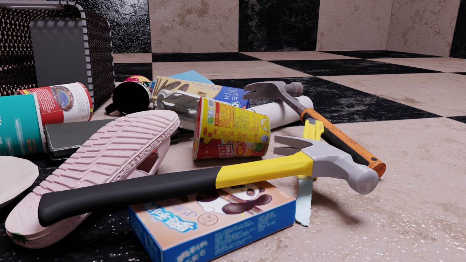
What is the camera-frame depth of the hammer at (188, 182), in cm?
35.0
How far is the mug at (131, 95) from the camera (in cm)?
80.1
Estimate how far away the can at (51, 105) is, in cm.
66.9
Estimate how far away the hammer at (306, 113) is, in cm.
57.2
